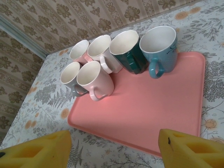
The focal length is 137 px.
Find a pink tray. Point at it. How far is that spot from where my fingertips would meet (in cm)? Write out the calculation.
Where the fingertips would meet: at (114, 136), depth ≈ 9.3 cm
Pink tray: at (140, 115), depth ≈ 34.7 cm
Ahead = object depth − fingertip depth = 34.7 − 9.3 = 25.4 cm
Right of the fingertips ≈ 6.8 cm
Down from the fingertips ≈ 4.5 cm
Distance = √(ahead² + right² + down²) = √(25.4² + 6.8² + 4.5²) = 26.7 cm
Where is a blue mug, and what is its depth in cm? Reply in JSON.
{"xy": [159, 45], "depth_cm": 34.7}
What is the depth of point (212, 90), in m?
0.295
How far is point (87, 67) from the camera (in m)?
0.401
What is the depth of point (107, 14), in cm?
59.2
